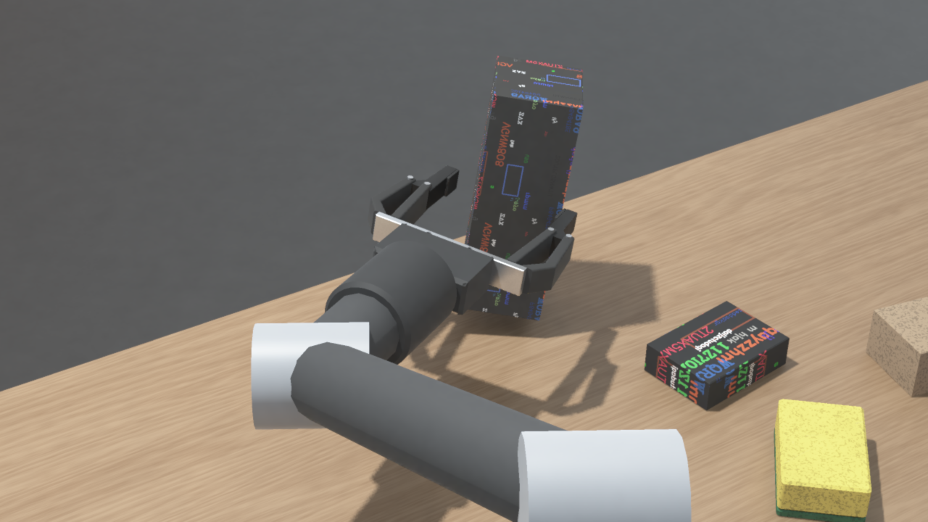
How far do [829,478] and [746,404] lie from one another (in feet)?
0.436

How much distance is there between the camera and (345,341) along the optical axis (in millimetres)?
1033

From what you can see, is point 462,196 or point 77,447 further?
point 462,196

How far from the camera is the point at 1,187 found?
10.580ft

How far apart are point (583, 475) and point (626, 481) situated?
0.019 m

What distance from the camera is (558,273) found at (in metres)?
1.222

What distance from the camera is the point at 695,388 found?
1.272m

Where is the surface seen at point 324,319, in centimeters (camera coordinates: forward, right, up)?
(107.4, -9.1, -3.8)

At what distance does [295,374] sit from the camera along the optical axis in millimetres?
1019

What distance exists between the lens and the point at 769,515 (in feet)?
3.855

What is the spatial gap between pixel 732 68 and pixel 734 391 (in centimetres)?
251.2

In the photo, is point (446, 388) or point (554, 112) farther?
point (554, 112)

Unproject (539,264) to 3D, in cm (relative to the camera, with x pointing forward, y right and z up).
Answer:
(120.1, 5.5, -0.2)

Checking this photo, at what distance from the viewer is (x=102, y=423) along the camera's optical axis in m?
1.246

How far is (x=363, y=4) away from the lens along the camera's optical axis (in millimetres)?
3955

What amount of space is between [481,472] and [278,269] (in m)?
2.219

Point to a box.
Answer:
(523,167)

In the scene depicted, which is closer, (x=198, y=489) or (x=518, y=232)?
(x=198, y=489)
